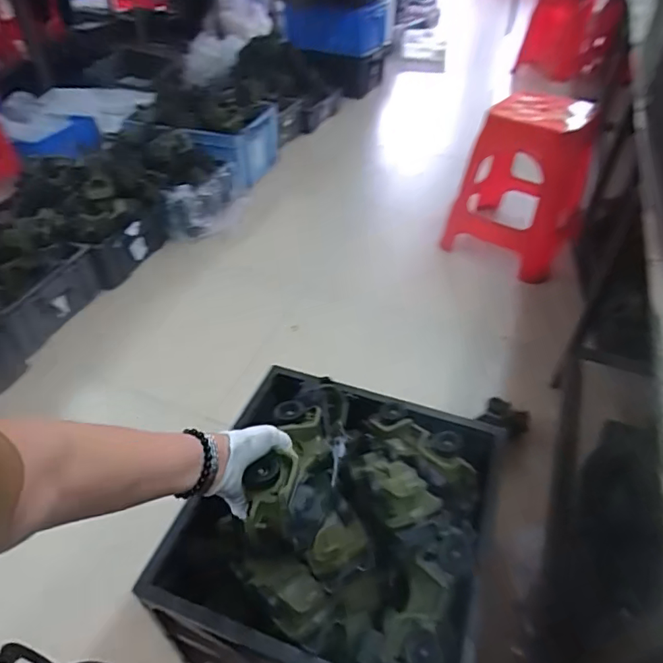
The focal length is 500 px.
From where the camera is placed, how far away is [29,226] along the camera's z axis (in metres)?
1.40

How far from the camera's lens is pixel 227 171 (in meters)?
1.91

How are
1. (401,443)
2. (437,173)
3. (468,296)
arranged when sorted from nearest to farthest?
(401,443), (468,296), (437,173)

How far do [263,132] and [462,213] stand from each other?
952 millimetres

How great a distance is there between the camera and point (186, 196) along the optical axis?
1.71m

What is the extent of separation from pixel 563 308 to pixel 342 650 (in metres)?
1.44

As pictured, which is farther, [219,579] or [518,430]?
[518,430]

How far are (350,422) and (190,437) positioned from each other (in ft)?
1.41

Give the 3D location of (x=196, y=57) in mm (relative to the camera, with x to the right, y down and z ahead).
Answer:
(-666, -1354, 2463)

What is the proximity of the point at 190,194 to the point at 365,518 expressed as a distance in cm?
136.7

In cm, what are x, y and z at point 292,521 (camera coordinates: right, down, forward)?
(-4.3, 20.8, 54.5)

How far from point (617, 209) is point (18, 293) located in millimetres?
1803

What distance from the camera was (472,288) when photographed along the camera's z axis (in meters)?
1.88

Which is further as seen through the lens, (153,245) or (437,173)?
(437,173)

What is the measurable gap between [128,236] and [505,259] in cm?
127.4

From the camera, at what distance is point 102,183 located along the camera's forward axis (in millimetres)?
1517

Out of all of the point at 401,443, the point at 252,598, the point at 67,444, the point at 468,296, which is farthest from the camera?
the point at 468,296

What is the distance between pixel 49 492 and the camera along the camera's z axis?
31.4 cm

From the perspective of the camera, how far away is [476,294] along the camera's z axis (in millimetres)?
1869

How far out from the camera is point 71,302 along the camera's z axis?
1468 mm

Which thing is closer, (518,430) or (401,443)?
(401,443)

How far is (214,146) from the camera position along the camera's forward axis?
6.187 ft

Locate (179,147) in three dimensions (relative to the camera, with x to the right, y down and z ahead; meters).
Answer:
(-0.539, -0.653, 1.766)
